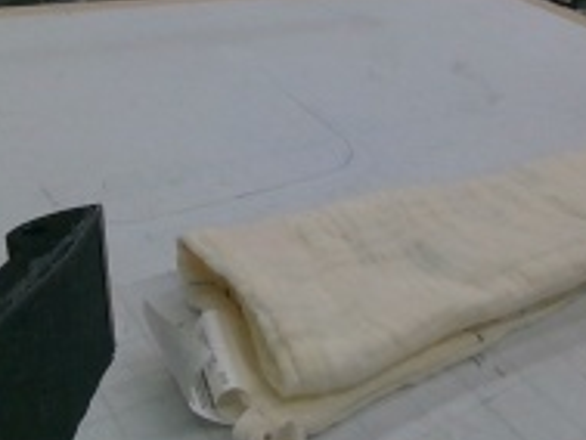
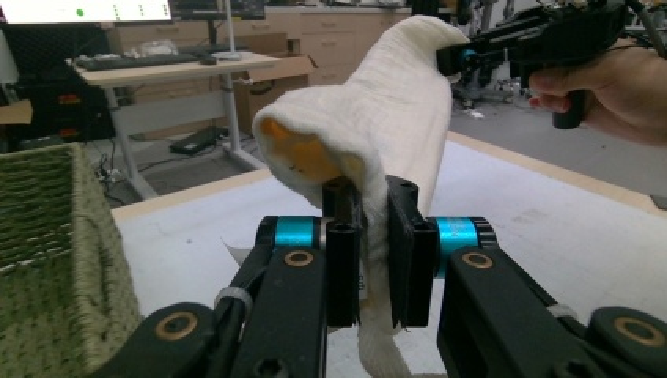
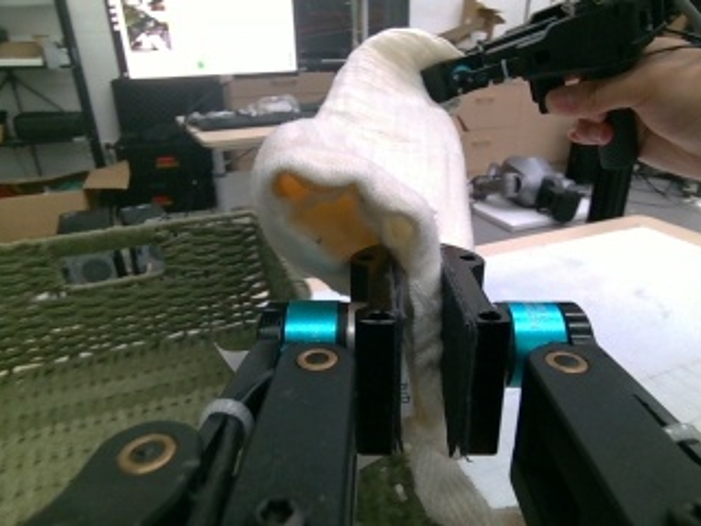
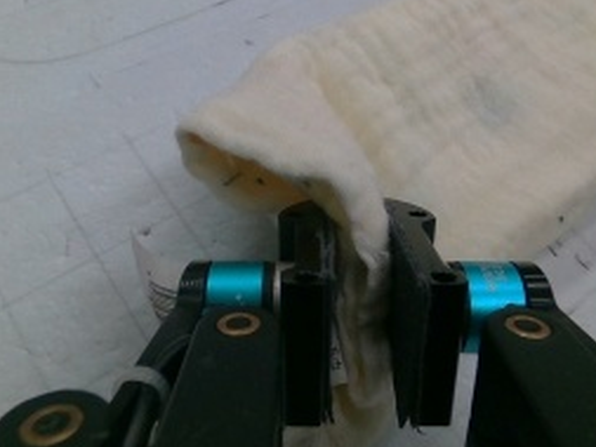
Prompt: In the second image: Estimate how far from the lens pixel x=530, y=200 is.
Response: 48.1 centimeters

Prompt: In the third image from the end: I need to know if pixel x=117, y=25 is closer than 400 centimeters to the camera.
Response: yep

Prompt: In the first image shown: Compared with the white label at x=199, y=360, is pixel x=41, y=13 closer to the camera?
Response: nope

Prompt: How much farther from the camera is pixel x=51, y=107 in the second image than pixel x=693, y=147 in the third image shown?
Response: 196.9 centimeters

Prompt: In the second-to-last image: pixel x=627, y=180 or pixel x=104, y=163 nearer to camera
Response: pixel x=627, y=180

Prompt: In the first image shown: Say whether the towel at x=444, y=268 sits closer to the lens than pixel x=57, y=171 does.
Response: yep

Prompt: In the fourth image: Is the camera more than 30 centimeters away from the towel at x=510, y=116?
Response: nope

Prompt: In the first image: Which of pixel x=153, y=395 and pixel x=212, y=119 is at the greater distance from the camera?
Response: pixel x=212, y=119

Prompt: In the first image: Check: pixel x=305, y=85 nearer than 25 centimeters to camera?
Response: nope

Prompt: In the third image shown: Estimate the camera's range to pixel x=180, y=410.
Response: 36.8 centimeters

